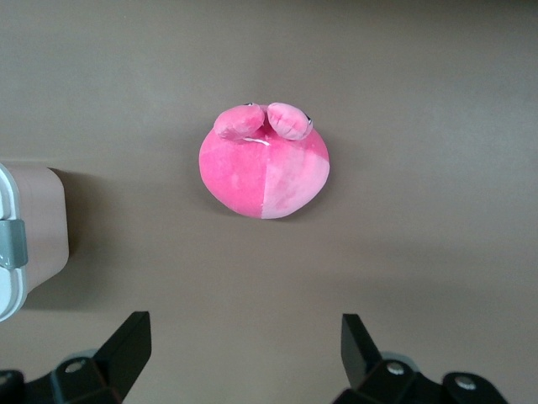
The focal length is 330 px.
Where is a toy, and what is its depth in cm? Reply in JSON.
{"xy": [262, 167], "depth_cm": 40.9}
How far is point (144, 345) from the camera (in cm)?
14.9
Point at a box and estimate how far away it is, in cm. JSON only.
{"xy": [34, 227], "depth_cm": 43.4}
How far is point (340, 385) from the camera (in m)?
0.564
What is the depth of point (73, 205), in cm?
53.7
